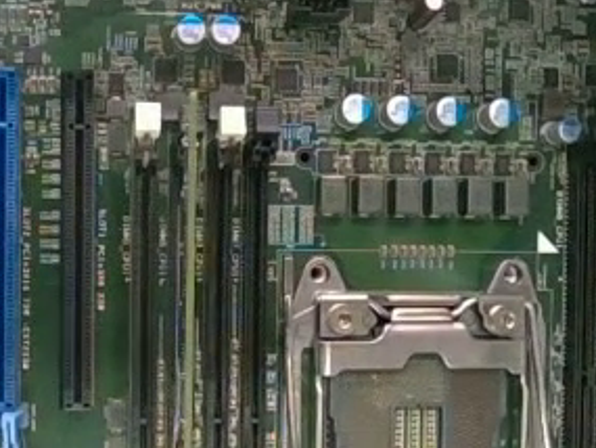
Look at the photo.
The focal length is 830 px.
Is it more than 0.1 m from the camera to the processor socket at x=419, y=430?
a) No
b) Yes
b) Yes
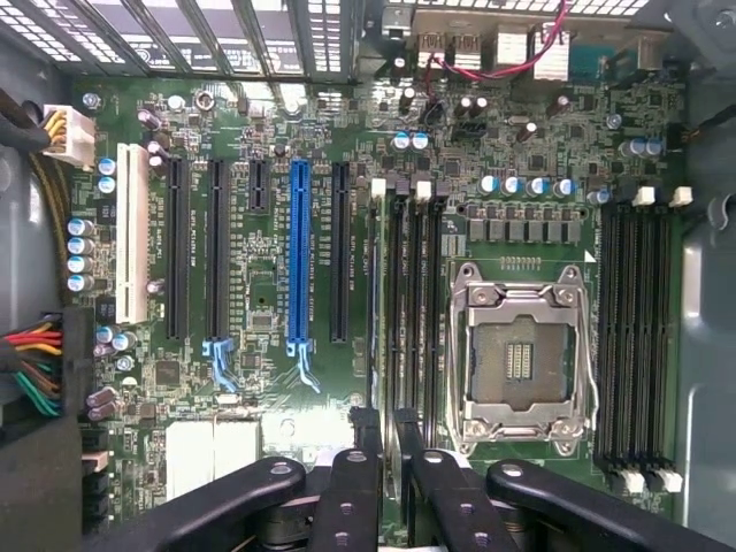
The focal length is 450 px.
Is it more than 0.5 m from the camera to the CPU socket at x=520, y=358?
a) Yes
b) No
b) No
